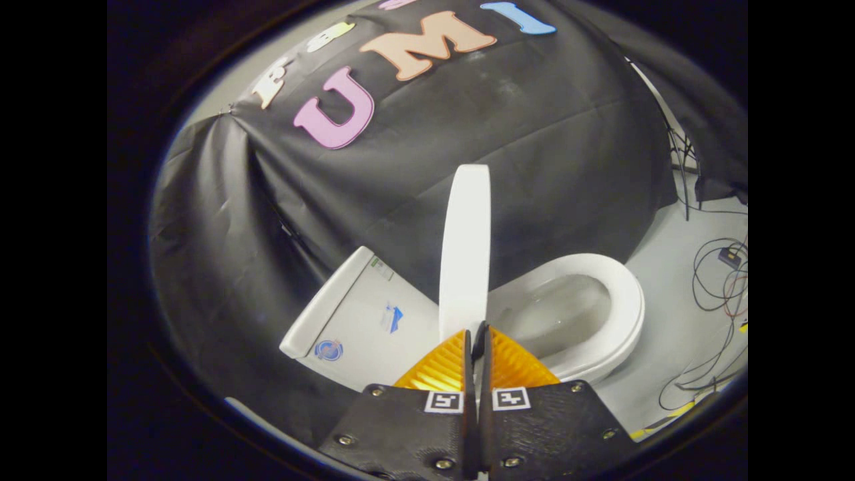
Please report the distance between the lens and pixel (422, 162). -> 40.8 cm
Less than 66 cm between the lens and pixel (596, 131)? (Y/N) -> Y
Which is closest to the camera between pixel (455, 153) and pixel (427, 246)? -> Pixel (455, 153)
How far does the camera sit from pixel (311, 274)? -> 50.5 cm
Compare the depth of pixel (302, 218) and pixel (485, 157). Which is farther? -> Pixel (302, 218)
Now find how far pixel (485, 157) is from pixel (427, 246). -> 25.5 cm
